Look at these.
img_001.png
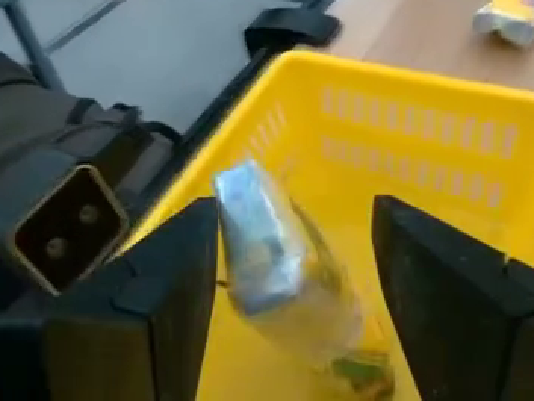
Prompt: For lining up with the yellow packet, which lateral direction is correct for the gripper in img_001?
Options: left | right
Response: right

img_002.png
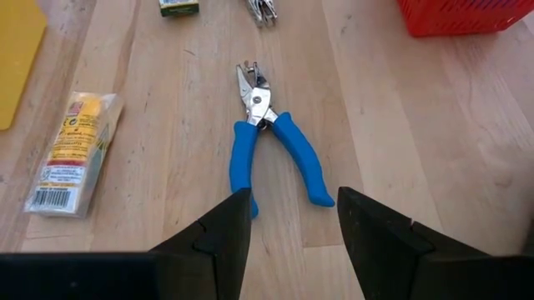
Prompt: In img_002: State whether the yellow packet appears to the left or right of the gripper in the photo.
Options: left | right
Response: left

